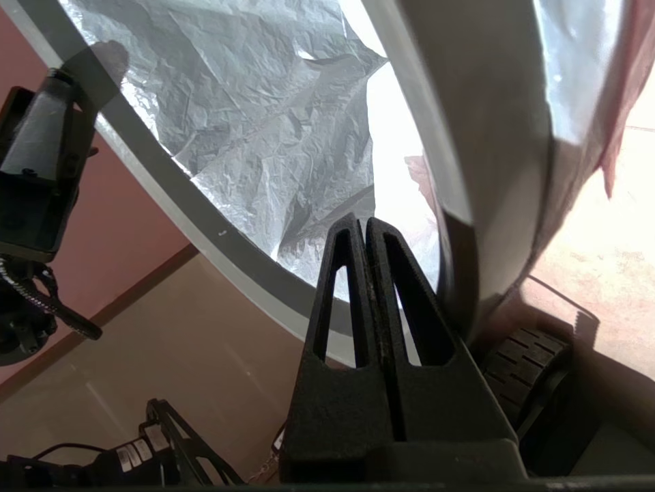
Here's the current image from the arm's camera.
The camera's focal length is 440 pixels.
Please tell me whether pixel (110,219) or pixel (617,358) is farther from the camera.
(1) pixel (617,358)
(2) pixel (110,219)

2

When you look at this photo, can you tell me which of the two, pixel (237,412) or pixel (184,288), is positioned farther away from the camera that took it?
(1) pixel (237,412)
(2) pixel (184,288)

1

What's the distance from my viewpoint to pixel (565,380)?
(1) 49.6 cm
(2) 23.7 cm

1

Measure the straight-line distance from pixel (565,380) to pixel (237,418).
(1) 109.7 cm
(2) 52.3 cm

1

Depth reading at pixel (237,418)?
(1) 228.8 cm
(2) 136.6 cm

2

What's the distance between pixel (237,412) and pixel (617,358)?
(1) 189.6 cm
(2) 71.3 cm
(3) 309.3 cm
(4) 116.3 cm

4

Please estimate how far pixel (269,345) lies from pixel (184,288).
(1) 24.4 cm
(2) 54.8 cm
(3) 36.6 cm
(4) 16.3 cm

3

